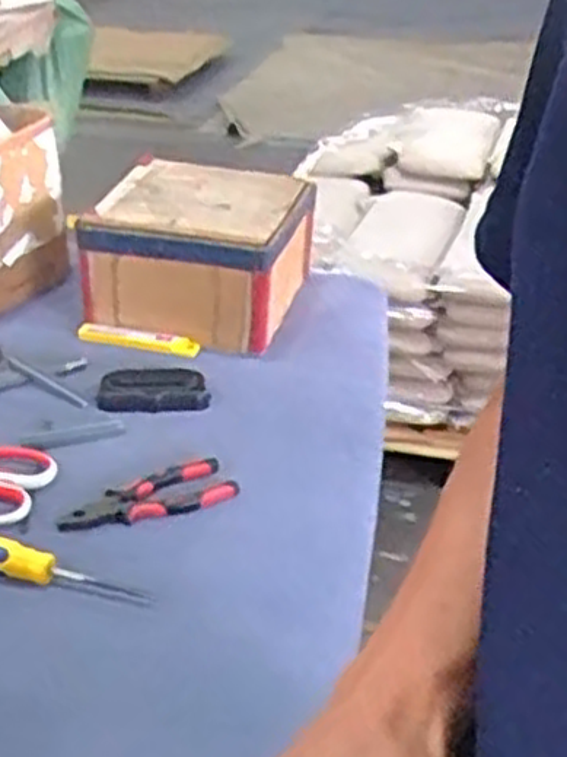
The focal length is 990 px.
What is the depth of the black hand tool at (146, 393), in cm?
100.4
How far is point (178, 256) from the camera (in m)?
1.07
